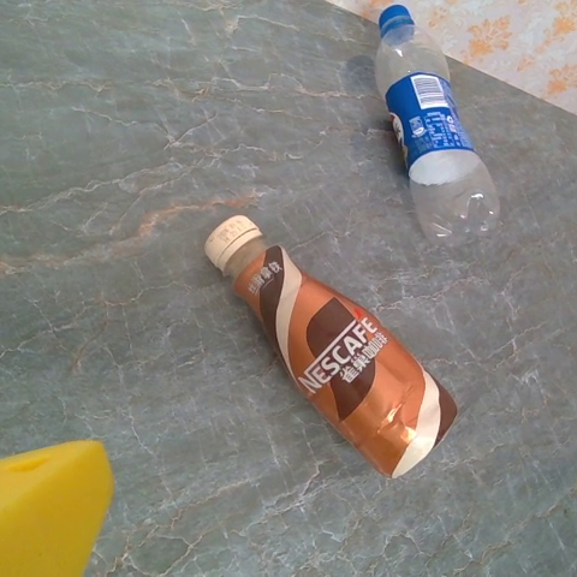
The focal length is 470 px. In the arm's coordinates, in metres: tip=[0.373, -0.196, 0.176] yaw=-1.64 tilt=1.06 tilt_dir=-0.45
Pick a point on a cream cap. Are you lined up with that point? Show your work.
Cream cap: at (236, 231)
Going straight down, the gripper lands at: (155, 507)
Gap right in the image ≈ 0.012 m
Gap up in the image ≈ 0.137 m
Image right, in the arm's axes = (cos(yaw), sin(yaw)) = (cos(-1.64), sin(-1.64)) = (-0.069, -0.998)
Image up, in the arm's axes = (-sin(yaw), cos(yaw)) = (0.998, -0.069)
Move = gap right · image right + gap up · image up = 0.012 · (-0.069, -0.998) + 0.137 · (0.998, -0.069) = (0.136, -0.021) m
New position = tip + move = (0.373, -0.196) + (0.136, -0.021) = (0.509, -0.217) m
Distance to move = √(0.136² + (-0.021)²) = 0.138 m
Lined up (within 0.02 m)? 0.138 ≥ 0.02, so no
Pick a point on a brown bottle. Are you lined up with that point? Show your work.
Brown bottle: at (345, 361)
Going straight down, the gripper lands at: (155, 507)
Gap right in the image ≈ 0.069 m
Gap up in the image ≈ 0.067 m
Image right, in the arm's axes = (cos(yaw), sin(yaw)) = (cos(-1.64), sin(-1.64)) = (-0.069, -0.998)
Image up, in the arm's axes = (-sin(yaw), cos(yaw)) = (0.998, -0.069)
Move = gap right · image right + gap up · image up = 0.069 · (-0.069, -0.998) + 0.067 · (0.998, -0.069) = (0.062, -0.073) m
New position = tip + move = (0.373, -0.196) + (0.062, -0.073) = (0.435, -0.269) m
Distance to move = √(0.062² + (-0.073)²) = 0.096 m
Lined up (within 0.02 m)? 0.096 ≥ 0.02, so no
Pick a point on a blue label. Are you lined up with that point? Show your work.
Blue label: at (420, 101)
Going straight down, the gripper lands at: (155, 507)
Gap right in the image ≈ 0.141 m
Gap up in the image ≈ 0.297 m
Image right, in the arm's axes = (cos(yaw), sin(yaw)) = (cos(-1.64), sin(-1.64)) = (-0.069, -0.998)
Image up, in the arm's axes = (-sin(yaw), cos(yaw)) = (0.998, -0.069)
Move = gap right · image right + gap up · image up = 0.141 · (-0.069, -0.998) + 0.297 · (0.998, -0.069) = (0.287, -0.161) m
New position = tip + move = (0.373, -0.196) + (0.287, -0.161) = (0.660, -0.357) m
Distance to move = √(0.287² + (-0.161)²) = 0.329 m
Lined up (within 0.02 m)? 0.329 ≥ 0.02, so no
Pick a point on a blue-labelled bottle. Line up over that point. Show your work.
Blue-labelled bottle: at (454, 195)
Going straight down, the gripper lands at: (155, 507)
Gap right in the image ≈ 0.166 m
Gap up in the image ≈ 0.213 m
Image right, in the arm's axes = (cos(yaw), sin(yaw)) = (cos(-1.64), sin(-1.64)) = (-0.069, -0.998)
Image up, in the arm's axes = (-sin(yaw), cos(yaw)) = (0.998, -0.069)
Move = gap right · image right + gap up · image up = 0.166 · (-0.069, -0.998) + 0.213 · (0.998, -0.069) = (0.201, -0.180) m
New position = tip + move = (0.373, -0.196) + (0.201, -0.180) = (0.574, -0.376) m
Distance to move = √(0.201² + (-0.180)²) = 0.270 m
Already lined up (within 0.02 m)? 0.270 ≥ 0.02, so no
